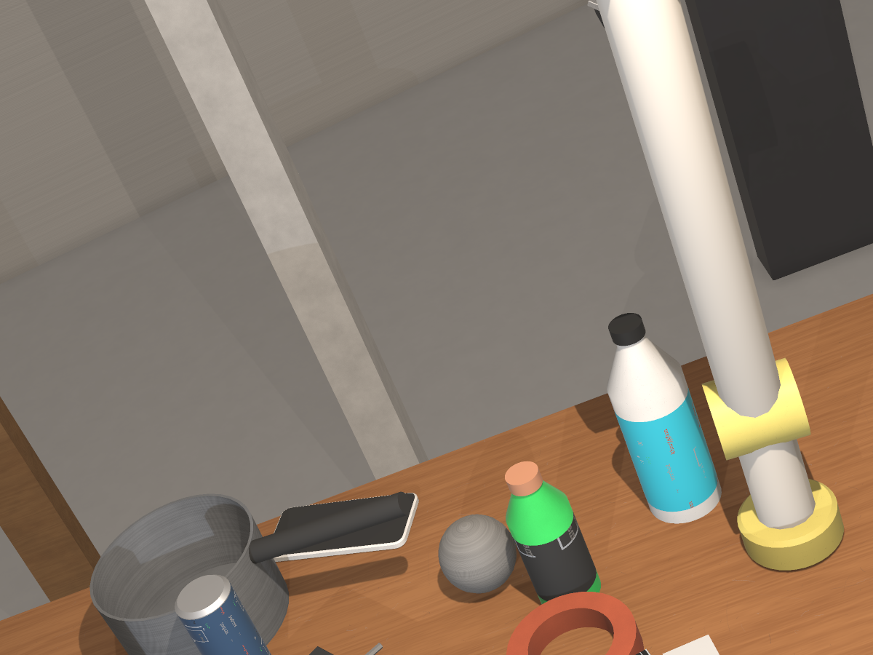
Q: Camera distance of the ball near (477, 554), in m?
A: 1.41 meters.
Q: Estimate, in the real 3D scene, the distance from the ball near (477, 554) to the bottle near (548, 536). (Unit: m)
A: 0.09 meters.
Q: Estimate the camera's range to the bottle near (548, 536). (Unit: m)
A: 1.35 meters.
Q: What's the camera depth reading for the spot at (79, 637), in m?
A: 1.61 meters.
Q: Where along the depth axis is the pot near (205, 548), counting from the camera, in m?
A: 1.61 meters.
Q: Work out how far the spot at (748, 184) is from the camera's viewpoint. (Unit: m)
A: 3.19 meters.
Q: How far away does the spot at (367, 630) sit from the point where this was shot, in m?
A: 1.47 meters.
